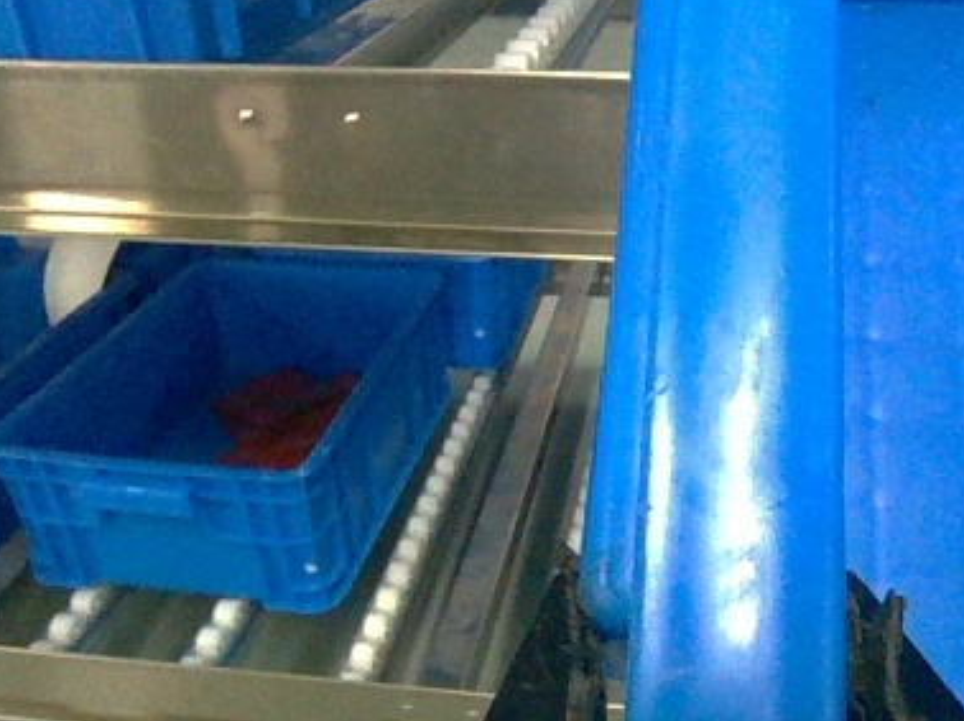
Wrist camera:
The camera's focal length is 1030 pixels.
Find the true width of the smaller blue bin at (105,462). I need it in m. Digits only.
0.407

